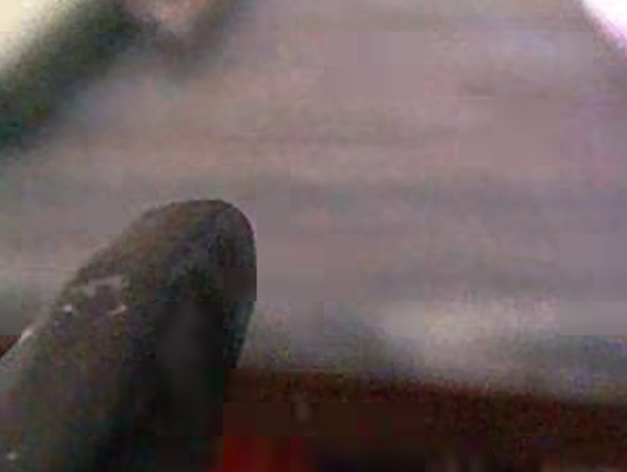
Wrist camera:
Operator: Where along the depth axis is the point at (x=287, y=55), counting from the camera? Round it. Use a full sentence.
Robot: The camera's distance to the point at (x=287, y=55) comes out to 31 cm.
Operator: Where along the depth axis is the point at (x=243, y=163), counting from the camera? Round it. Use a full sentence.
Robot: The camera's distance to the point at (x=243, y=163) comes out to 25 cm.
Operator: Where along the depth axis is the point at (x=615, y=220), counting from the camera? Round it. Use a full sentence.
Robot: The camera's distance to the point at (x=615, y=220) comes out to 22 cm.
